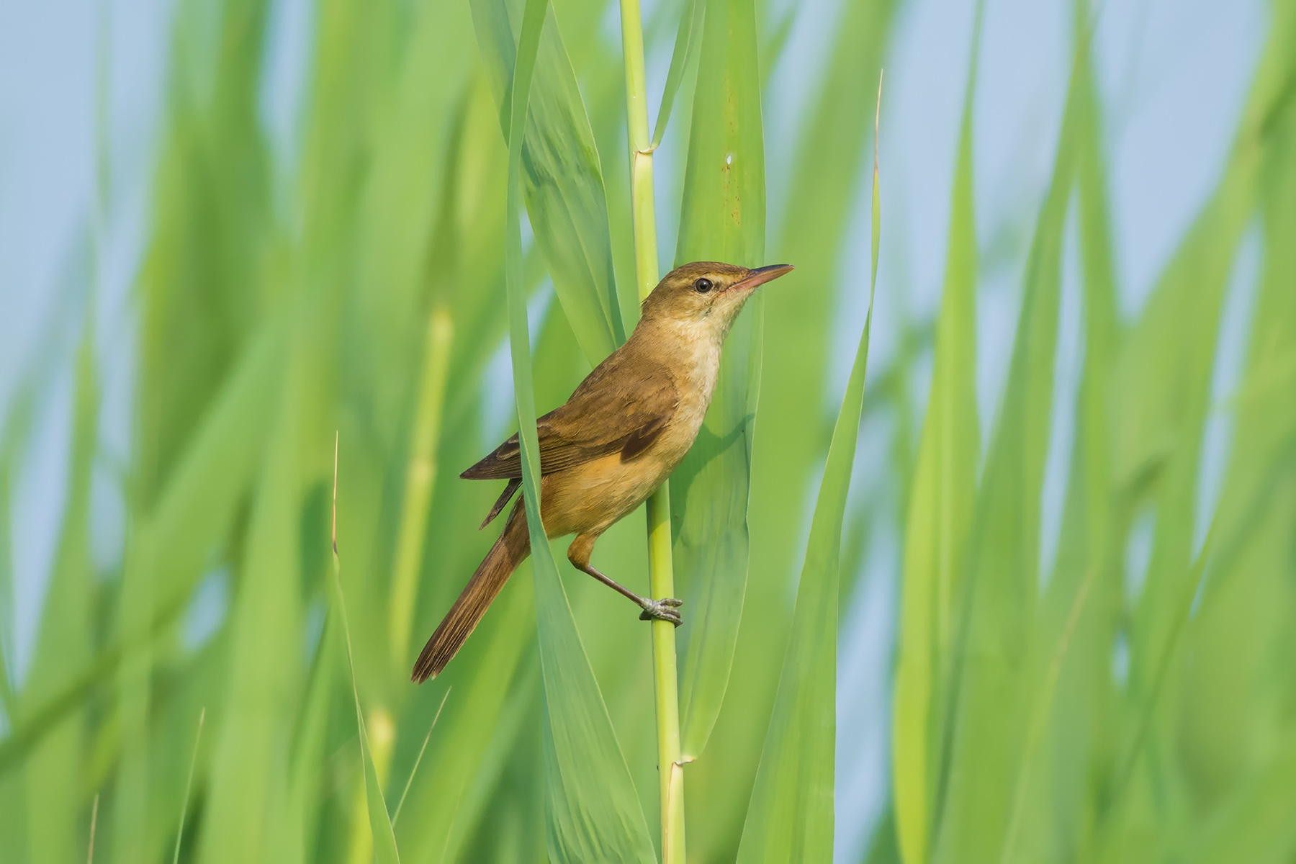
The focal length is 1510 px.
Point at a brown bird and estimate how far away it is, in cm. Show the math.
Pixel: (609, 441)
Opposite edges: (419, 682), (741, 270)
Size in pixels = sqrt((741 - 419)^2 + (682 - 270)^2) = 523 px
True size: about 16.5 cm
Depth = focal length * true size / size in pixels = 1510 * 16.5 / 523 = 47.6 cm
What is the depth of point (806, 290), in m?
0.534
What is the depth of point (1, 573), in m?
0.484
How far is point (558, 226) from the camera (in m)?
0.414
